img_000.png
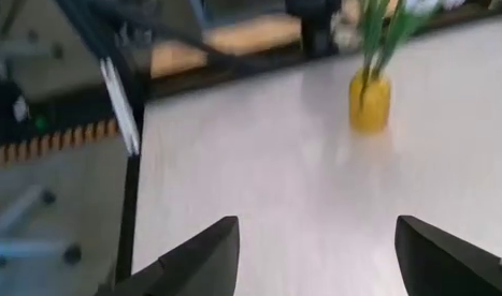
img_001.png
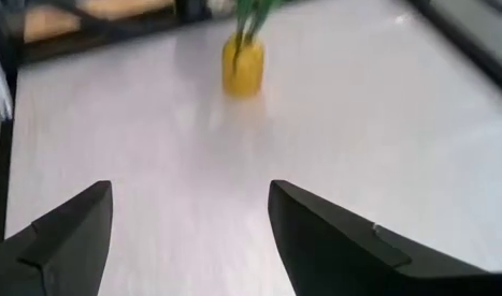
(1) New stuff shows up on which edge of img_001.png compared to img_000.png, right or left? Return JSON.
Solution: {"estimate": "right"}
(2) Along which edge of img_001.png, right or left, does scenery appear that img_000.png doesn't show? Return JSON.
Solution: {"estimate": "right"}
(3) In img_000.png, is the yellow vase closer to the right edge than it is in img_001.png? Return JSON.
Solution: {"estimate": "yes"}
